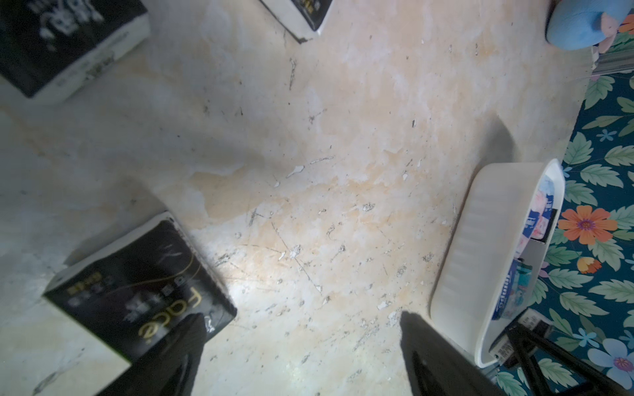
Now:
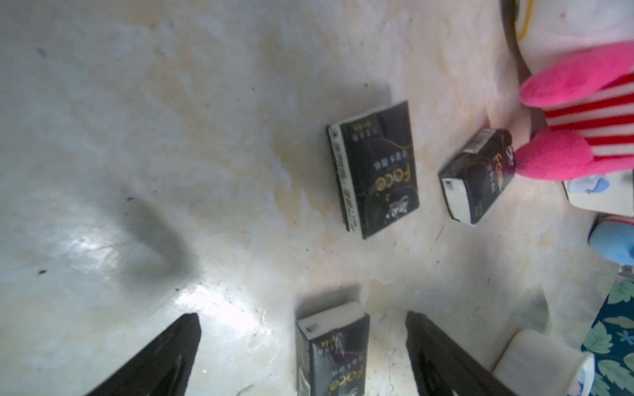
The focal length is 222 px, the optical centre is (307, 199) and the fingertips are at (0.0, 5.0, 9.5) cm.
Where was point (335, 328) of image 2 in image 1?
[97, 261]
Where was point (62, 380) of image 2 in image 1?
out of view
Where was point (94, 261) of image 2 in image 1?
out of view
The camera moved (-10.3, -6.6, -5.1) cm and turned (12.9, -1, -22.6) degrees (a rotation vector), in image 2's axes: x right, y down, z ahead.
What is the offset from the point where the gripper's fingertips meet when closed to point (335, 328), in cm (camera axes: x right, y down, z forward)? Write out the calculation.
Match in image 1: (97, 261)
Lens distortion: small
Corrected for the turn = (97, 261) rotated by (-12.9, 1, 22.6) degrees = (77, 225)
Disparity in x = 77 - 335 = -258 px
Pixels from centre = 77 - 307 = -230 px
Depth = (focal length * move right - pixels from centre * move ahead) / disparity = (222 * (-10.3) - (-230) * (-5.1)) / (-258) = (-2286.6 - 1173) / (-258) = -3459.6 / (-258) = 13.4 cm
Right of the camera ~ 1.7 cm
Down from the camera ~ 7.4 cm
Offset = (right, down, depth) - fingertips = (1.7, 7.4, 13.4) - (0.0, 5.0, 9.5) = (1.7, 2.4, 3.9) cm
Would closing now pinch that exact spot? no
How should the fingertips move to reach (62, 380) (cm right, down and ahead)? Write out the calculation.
Match in image 1: out of view, so can't triangulate
Depth by eye ~ 9.7 cm
Right of the camera ~ -10.7 cm
Down from the camera ~ 7.5 cm
Offset = (right, down, depth) - fingertips = (-10.7, 7.5, 9.7) - (0.0, 5.0, 9.5) = (-10.7, 2.5, 0.2) cm
Would closing now pinch that exact spot? no
